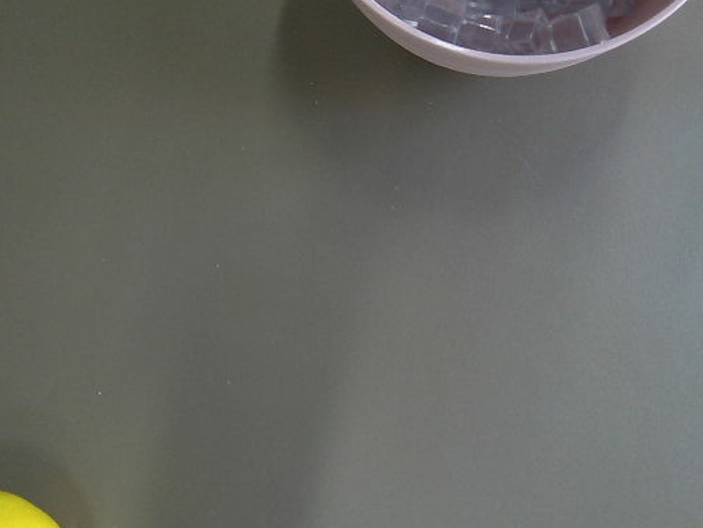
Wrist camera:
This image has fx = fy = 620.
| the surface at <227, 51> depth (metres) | 0.360 |
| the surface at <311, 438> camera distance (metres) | 0.349 |
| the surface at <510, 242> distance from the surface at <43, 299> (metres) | 0.264 |
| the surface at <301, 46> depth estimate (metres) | 0.358 |
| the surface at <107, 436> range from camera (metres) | 0.355 |
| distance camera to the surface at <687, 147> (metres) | 0.344 |
